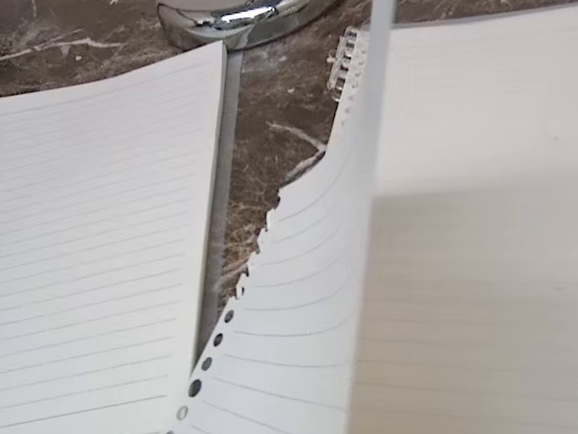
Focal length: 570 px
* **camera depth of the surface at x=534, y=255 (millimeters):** 214
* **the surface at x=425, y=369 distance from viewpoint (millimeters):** 194
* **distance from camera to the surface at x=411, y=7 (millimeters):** 364
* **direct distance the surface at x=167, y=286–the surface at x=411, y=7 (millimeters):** 220
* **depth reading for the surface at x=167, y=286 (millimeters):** 262
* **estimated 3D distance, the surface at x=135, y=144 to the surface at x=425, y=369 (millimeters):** 225
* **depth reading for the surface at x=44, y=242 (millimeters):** 312
